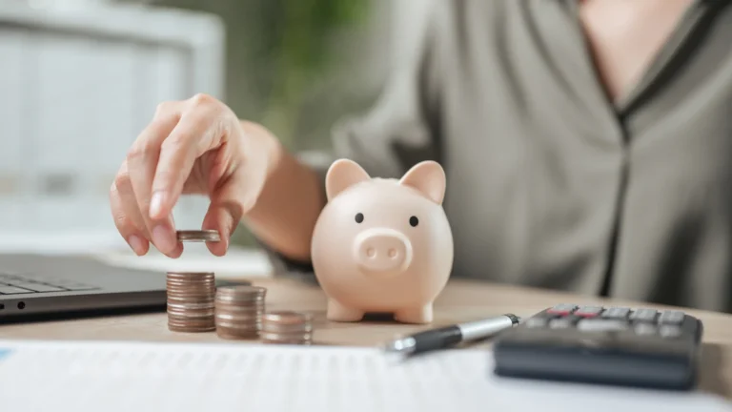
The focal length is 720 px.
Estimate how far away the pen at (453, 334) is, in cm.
43.7
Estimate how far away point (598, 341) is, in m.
0.347
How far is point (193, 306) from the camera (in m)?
0.487
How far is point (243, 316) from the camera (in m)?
0.457
